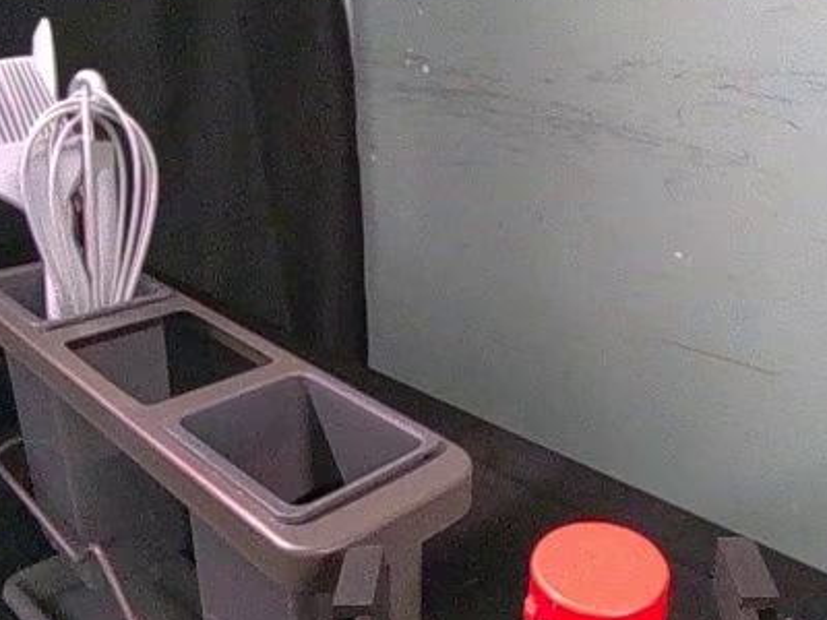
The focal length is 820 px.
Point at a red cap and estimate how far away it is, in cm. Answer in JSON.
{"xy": [600, 581], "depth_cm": 16.5}
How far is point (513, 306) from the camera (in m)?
0.907
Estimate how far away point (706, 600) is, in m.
0.403
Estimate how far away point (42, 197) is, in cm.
30.5
